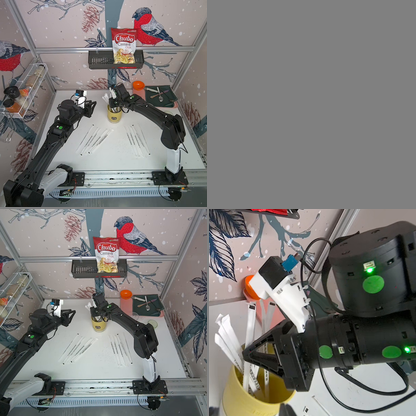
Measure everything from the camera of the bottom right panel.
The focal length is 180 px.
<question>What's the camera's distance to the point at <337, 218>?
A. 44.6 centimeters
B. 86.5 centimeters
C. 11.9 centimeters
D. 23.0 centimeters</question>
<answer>B</answer>
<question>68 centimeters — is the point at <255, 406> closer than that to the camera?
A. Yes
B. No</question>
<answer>A</answer>
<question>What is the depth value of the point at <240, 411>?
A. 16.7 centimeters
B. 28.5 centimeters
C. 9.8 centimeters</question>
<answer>B</answer>
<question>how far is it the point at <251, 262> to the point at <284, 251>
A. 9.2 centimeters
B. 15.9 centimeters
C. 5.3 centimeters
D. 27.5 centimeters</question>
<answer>B</answer>
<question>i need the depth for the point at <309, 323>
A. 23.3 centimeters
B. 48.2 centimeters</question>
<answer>A</answer>
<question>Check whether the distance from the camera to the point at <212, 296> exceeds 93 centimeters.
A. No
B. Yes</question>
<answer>A</answer>
